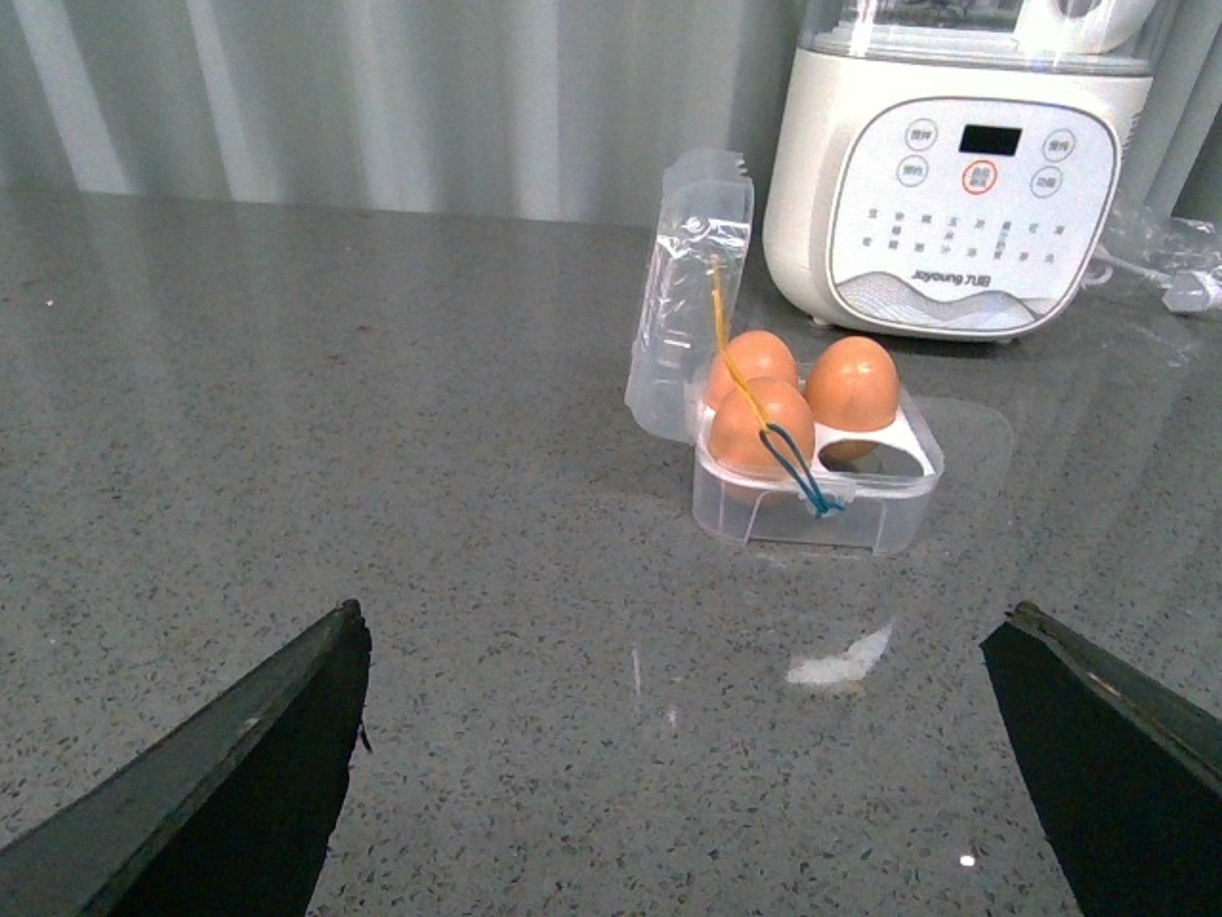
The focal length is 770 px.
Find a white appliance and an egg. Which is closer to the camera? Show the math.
White appliance: pixel (957, 132), depth ≈ 41.3 cm
Egg: pixel (757, 352), depth ≈ 32.9 cm
Comparison: 32.9 < 41.3
Closer to the camera: egg
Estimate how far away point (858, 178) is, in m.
0.433
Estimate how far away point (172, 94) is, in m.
0.698
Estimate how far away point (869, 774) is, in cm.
22.3
